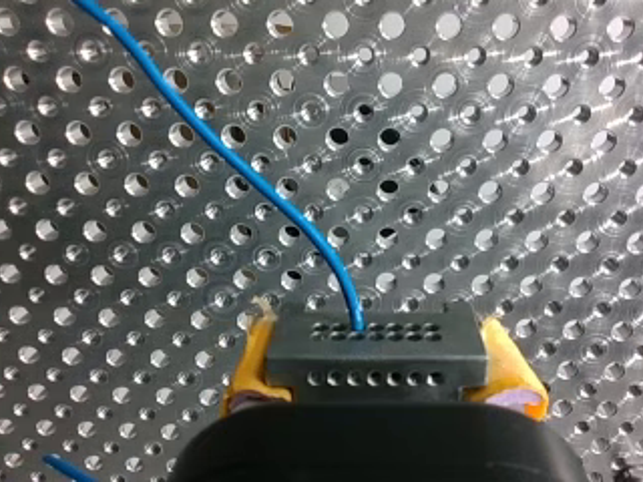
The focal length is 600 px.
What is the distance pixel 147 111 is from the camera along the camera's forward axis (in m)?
0.238

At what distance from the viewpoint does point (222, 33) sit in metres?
0.224

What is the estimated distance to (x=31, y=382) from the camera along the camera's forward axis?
28.9 centimetres

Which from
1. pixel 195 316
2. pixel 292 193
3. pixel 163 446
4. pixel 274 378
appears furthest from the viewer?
pixel 163 446

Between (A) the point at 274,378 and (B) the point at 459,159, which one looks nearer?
(A) the point at 274,378

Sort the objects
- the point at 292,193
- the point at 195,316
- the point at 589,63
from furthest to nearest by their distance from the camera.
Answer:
the point at 195,316, the point at 292,193, the point at 589,63

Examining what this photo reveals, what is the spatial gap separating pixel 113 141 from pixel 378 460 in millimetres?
197

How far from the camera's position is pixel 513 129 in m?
0.225

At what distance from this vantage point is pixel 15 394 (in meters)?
0.292

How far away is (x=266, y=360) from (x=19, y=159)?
178 mm

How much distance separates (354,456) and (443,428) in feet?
0.043

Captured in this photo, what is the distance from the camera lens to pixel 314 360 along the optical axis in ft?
0.389

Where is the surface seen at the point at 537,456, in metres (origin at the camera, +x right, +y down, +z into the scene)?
(0.029, 0.030, 0.080)

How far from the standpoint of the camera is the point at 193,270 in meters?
0.262

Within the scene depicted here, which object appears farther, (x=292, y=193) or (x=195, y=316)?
(x=195, y=316)

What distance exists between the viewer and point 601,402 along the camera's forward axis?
26.2cm

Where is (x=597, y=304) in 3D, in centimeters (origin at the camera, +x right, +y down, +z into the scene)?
(11.6, 2.6, 24.6)

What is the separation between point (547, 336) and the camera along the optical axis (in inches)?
9.98

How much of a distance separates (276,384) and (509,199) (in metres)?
0.147

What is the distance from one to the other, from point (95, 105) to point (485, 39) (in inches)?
5.80

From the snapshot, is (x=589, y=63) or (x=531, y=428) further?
(x=589, y=63)

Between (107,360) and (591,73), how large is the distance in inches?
9.24

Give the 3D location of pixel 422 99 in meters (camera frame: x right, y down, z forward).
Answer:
(0.038, -0.053, 0.225)
